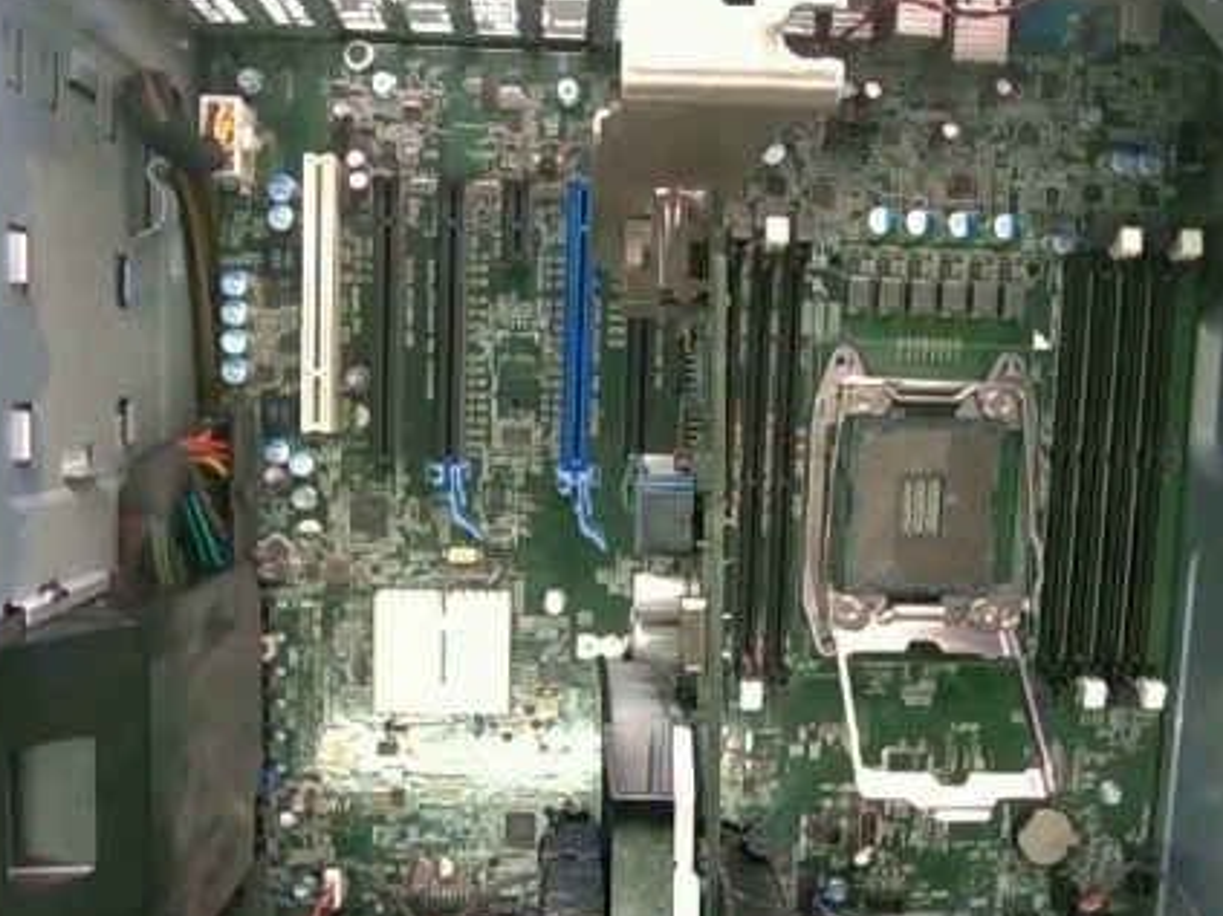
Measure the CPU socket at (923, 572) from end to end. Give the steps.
Actual size: about 13.7 cm
Edges: (914, 379), (935, 809)
Size in the image = sqrt((935 - 914)^2 + (809 - 379)^2) = 431 px
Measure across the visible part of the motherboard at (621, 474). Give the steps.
Actual size: about 31.2 cm
Edges: (240, 489), (1181, 452)
Size in the image = sqrt((1181 - 240)^2 + (489 - 452)^2) = 942 px
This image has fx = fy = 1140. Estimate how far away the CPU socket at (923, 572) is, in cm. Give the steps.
Distance = focal length * actual size / size in the image = 1140 * 13.7 / 431 = 36.2 cm
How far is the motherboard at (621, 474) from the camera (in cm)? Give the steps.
Distance = focal length * actual size / size in the image = 1140 * 31.2 / 942 = 37.8 cm
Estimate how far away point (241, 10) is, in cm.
33.2
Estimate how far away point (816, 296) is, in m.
0.372
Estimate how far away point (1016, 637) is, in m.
0.384
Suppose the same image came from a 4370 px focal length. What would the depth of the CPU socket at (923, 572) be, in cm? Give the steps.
Distance = focal length * actual size / size in the image = 4370 * 13.7 / 431 = 138.9 cm
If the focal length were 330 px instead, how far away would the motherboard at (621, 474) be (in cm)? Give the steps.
Distance = focal length * actual size / size in the image = 330 * 31.2 / 942 = 10.9 cm
